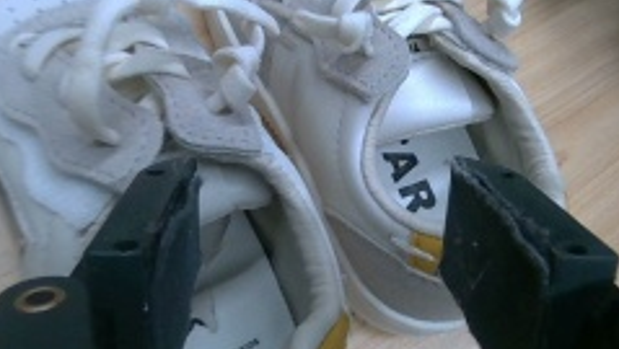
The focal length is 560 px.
Q: The spot at pixel 143,112 is how far from the camera? A rough figure will do.
A: Around 11 cm
Q: For the spot at pixel 128,32 and the spot at pixel 22,306, how much farther from the camera is the first? A rough figure will do.
A: Around 6 cm
Q: How far from the camera would you say the spot at pixel 40,16 is? A rough figure will do.
A: Around 13 cm
Q: Estimate how far from the lens the spot at pixel 361,166 is. A rough figure will do.
A: Around 14 cm
Q: The spot at pixel 343,301 and the spot at pixel 91,252: which one is nearer to the camera?
A: The spot at pixel 91,252
Q: Determine the distance from the spot at pixel 40,16 to the spot at pixel 361,166. A rough figure will do.
A: Around 9 cm
